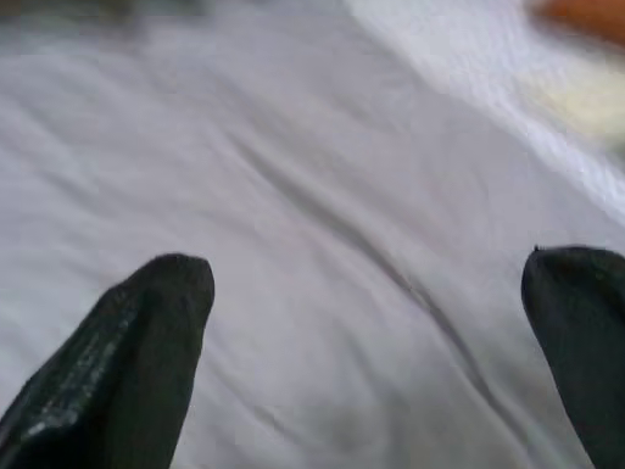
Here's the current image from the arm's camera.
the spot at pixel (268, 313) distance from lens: 38.5 centimetres
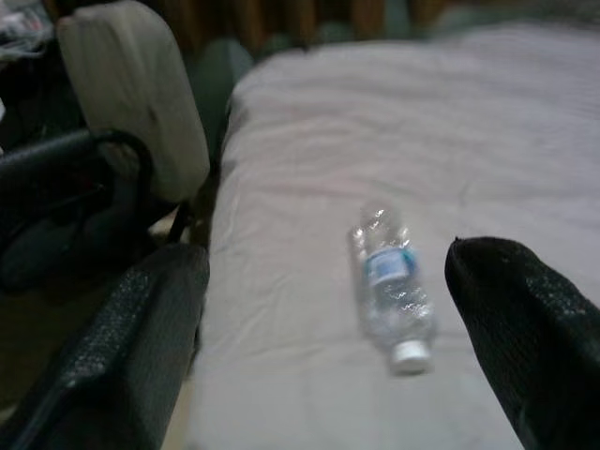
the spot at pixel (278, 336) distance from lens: 35.8 centimetres
